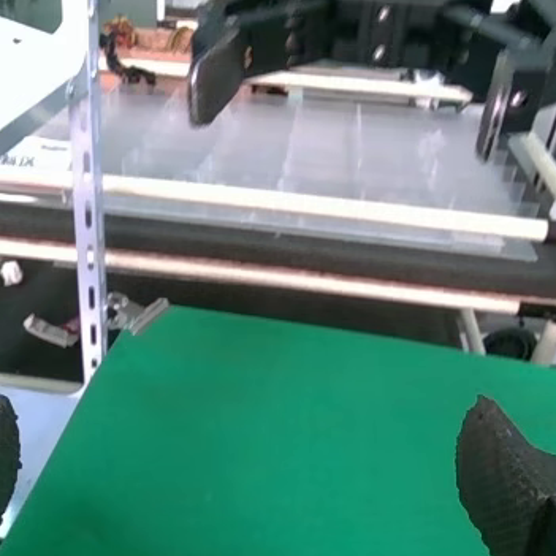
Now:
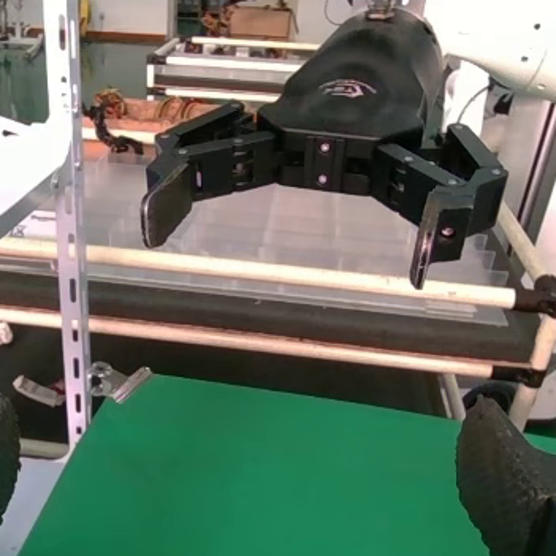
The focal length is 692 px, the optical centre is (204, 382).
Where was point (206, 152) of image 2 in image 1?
[257, 21]
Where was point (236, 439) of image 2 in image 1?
[257, 371]
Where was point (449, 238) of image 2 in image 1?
[520, 106]
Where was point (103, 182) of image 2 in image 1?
[115, 113]
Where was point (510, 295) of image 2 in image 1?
[542, 227]
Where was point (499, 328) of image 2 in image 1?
[528, 263]
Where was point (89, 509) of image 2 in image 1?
[107, 439]
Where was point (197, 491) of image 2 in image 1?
[217, 423]
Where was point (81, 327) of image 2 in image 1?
[97, 254]
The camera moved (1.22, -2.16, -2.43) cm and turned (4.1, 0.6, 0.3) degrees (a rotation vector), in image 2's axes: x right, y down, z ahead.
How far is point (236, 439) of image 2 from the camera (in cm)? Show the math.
Same point in image 1: (257, 371)
Lens distortion: small
With the camera's turn undone = (257, 371) rotated by (-4.1, -0.6, -0.3) degrees = (250, 420)
Shift in y = 420 - 439 = -19 px
Pixels from centre = 420 - 382 = 38 px
Depth = (focal length * move down - pixels from centre * move ahead) / shift = (692 * (-2.16) - 38 * (-2.43)) / (-19) = (-1494.72 - (-92.34)) / (-19) = -1402.38 / (-19) = 73.8 cm
